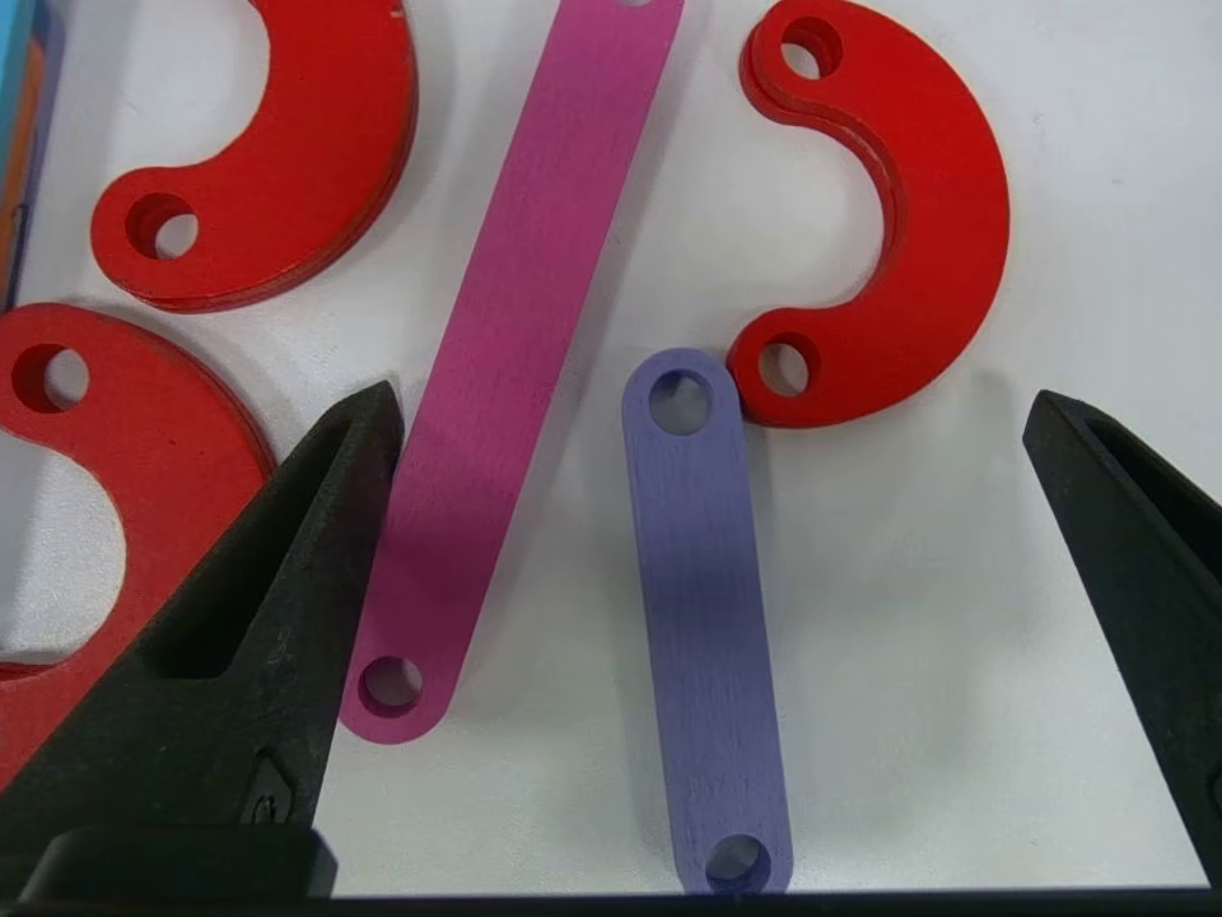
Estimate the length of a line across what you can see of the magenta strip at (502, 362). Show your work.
Physical span ≈ 1.8 cm
Edges: (442, 342), (558, 381)
Apparent span = √((558 − 442)² + (381 − 342)²) = 122 px
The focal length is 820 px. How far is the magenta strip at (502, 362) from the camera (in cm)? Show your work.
Distance from the camera = focal length × physical span / apparent span = 820 × 1.8 / 122 = 12.1 cm
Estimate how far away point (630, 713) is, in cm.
12.9
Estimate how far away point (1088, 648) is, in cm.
14.0
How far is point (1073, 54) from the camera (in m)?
0.142
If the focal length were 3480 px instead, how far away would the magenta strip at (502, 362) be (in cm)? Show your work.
Distance from the camera = focal length × physical span / apparent span = 3480 × 1.8 / 122 = 51.3 cm
